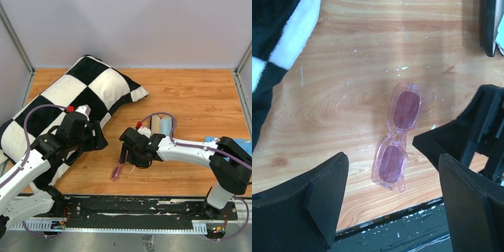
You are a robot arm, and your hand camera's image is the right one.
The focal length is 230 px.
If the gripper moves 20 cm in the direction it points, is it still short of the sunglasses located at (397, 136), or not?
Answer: No
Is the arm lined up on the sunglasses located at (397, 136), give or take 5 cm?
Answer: No
